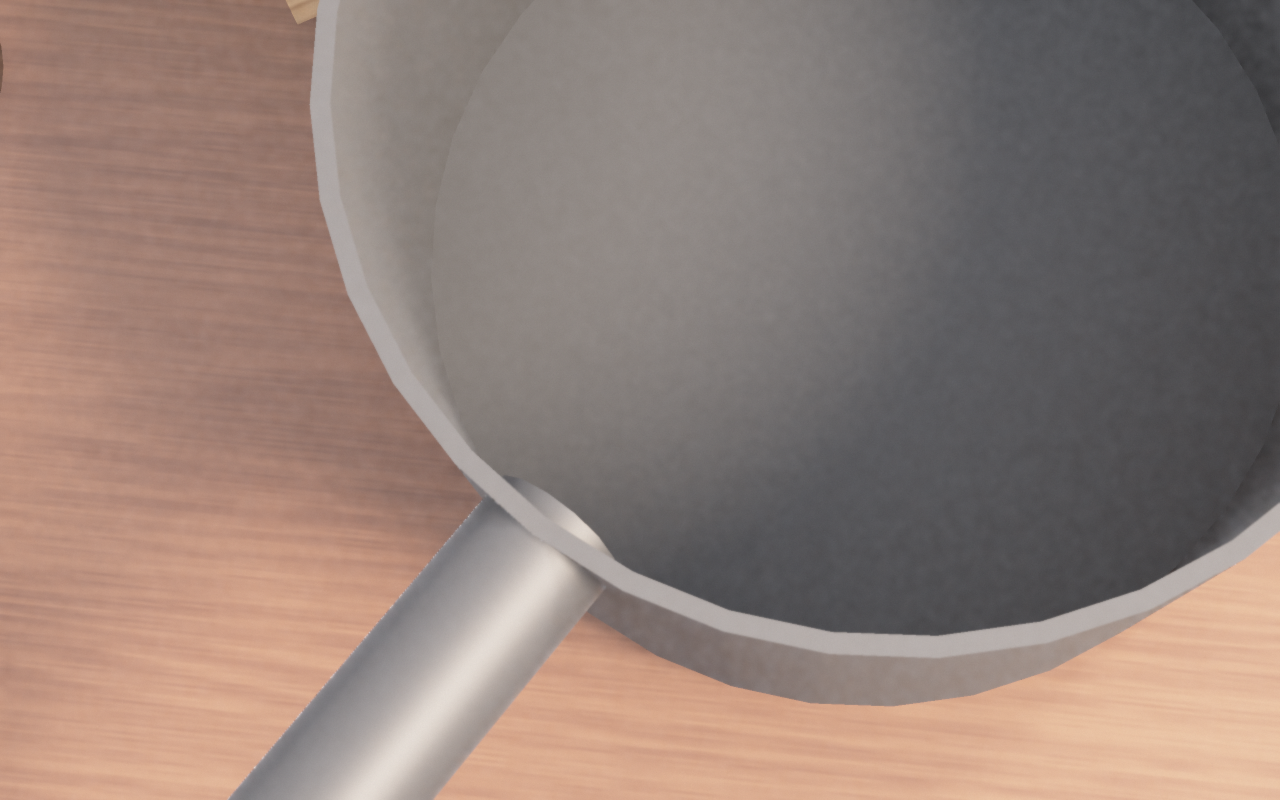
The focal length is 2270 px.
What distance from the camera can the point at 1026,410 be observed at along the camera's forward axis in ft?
1.340

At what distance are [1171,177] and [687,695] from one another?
13.0cm

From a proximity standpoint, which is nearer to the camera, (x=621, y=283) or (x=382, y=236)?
(x=382, y=236)

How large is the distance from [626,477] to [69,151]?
0.409 feet

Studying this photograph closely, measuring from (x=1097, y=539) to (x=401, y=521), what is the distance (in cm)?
12.5

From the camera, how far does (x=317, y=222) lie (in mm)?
427

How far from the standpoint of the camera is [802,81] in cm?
42.5

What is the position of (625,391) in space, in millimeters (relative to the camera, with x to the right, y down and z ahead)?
(-3, -2, 413)

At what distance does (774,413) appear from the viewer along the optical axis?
16.16 inches

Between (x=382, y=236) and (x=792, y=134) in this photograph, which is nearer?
(x=382, y=236)

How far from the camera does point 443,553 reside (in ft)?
1.044

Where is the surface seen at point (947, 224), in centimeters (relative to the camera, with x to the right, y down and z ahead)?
(5.6, -3.2, 41.7)

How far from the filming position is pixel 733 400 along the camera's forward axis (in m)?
0.411

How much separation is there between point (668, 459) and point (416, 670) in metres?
0.111

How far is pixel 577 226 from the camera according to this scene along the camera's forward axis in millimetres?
420

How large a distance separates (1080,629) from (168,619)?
0.583ft

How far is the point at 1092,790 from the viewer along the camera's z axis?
1.302ft

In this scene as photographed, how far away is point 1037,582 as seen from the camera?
1.317 ft

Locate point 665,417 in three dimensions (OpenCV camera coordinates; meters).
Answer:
(0.005, 0.003, 0.411)
